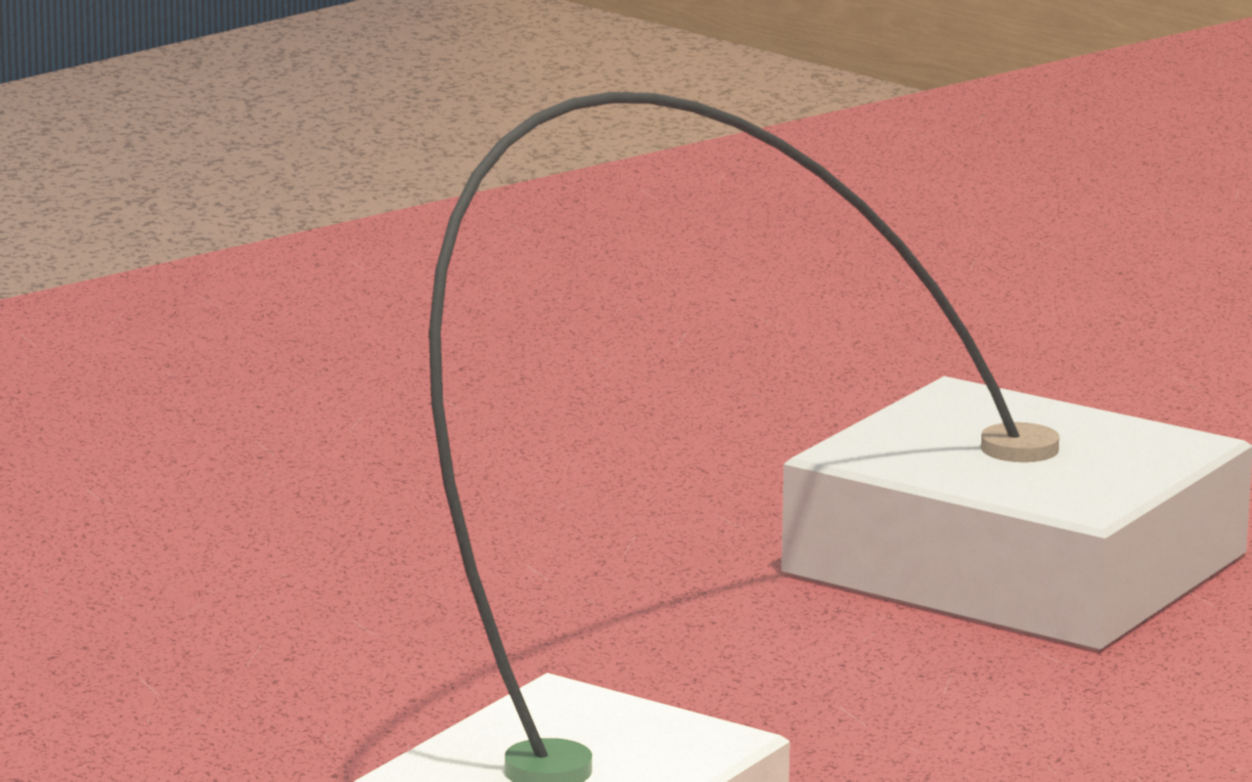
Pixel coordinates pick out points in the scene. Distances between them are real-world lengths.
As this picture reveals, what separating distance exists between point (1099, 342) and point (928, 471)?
0.896 feet

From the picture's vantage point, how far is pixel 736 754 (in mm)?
1296

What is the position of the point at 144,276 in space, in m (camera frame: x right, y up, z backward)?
(-0.191, 0.046, -1.799)

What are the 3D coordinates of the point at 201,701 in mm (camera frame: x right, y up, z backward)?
(-130, -95, -1395)

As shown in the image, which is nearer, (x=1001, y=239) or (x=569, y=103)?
(x=569, y=103)

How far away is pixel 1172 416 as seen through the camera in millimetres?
1650

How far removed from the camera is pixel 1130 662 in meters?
1.430

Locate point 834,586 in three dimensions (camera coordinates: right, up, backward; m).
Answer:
(0.068, -0.064, -1.489)

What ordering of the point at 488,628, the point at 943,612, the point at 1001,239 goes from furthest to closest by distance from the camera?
the point at 1001,239 → the point at 943,612 → the point at 488,628

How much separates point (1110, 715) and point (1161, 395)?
0.992ft

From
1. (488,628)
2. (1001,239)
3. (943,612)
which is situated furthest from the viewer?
(1001,239)

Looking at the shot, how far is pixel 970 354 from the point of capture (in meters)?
1.471

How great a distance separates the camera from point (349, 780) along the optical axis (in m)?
1.340

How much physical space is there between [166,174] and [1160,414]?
2831mm

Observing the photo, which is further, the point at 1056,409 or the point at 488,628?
the point at 1056,409

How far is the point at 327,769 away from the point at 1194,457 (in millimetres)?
322

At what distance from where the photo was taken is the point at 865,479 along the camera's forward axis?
1469 mm

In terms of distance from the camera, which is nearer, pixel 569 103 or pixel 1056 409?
pixel 569 103

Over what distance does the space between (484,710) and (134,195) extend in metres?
3.054

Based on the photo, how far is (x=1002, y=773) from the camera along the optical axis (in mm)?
1348

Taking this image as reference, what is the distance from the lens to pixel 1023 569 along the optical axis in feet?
4.735

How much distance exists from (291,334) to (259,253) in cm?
10.5

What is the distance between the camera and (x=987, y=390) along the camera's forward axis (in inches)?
61.00
